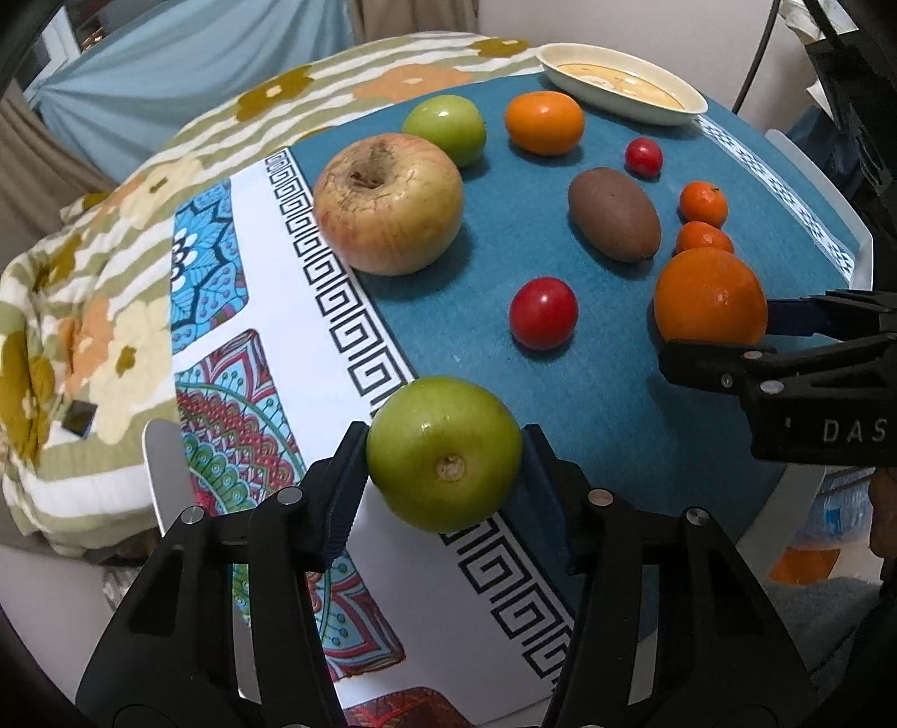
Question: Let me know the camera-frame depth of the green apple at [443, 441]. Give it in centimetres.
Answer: 9.0 cm.

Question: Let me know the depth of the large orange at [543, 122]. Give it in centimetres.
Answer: 18.7 cm.

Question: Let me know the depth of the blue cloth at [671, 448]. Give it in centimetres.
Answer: 12.7 cm.

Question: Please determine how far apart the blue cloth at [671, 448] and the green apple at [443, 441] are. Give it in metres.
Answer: 0.112 m.

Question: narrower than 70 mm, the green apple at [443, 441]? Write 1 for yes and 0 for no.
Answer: 1

